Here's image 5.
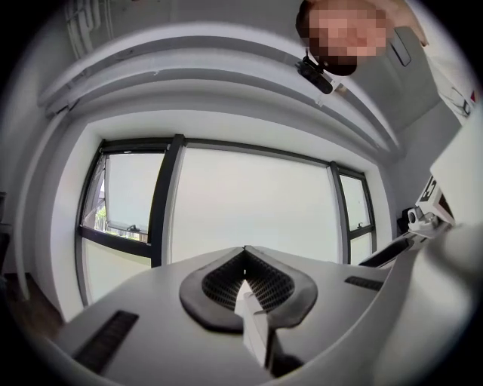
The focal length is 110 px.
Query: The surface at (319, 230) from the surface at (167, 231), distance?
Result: Around 125.0 centimeters.
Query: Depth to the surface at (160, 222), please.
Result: Around 60.7 centimeters.
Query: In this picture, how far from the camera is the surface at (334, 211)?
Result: Around 102.8 centimeters.
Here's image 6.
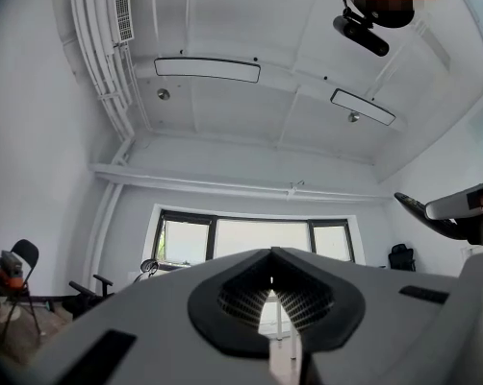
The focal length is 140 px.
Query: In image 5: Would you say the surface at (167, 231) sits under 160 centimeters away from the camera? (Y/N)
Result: Y.
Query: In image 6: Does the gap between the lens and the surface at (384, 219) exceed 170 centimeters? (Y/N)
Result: Y.
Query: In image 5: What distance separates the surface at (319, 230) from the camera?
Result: Around 92.2 centimeters.
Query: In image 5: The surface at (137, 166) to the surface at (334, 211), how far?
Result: Around 196.3 centimeters.
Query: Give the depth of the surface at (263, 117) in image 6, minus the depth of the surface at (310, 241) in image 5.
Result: 138.9 centimeters.
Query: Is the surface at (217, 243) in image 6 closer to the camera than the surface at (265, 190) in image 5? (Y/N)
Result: N.
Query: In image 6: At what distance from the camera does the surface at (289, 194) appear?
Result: Around 196.1 centimeters.
